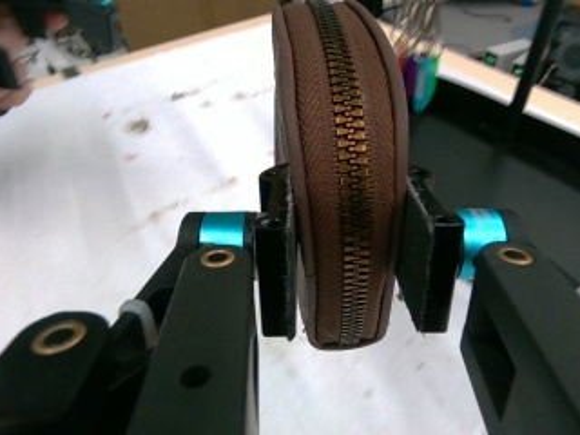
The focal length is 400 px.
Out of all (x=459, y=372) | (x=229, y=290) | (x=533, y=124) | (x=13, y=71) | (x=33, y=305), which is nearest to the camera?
(x=229, y=290)

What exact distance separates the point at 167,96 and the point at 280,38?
0.393 metres

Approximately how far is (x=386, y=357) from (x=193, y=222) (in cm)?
16.5

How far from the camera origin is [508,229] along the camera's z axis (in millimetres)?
83

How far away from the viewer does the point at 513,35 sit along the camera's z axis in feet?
6.468

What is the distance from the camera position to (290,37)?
100 mm

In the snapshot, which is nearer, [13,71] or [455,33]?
[13,71]

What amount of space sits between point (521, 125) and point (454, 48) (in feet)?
6.220

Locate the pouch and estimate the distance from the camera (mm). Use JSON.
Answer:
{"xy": [339, 173], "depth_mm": 91}

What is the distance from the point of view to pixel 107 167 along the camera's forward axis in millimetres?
370

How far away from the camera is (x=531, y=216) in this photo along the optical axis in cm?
27.6

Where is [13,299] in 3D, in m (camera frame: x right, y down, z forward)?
(-0.185, 0.055, 0.273)

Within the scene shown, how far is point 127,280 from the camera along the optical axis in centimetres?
27.4

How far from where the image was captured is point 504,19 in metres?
2.136

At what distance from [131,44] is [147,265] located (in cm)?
176.8

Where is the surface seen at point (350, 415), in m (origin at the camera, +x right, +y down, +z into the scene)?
(0.031, 0.100, 0.197)

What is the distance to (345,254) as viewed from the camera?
0.321ft

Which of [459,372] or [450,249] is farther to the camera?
[459,372]
